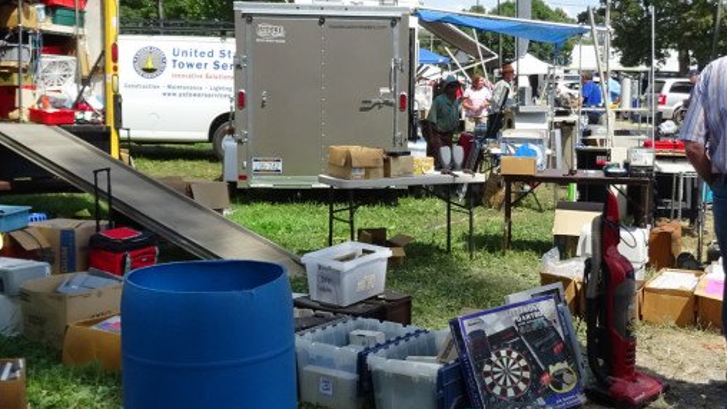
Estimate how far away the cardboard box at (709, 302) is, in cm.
712.5
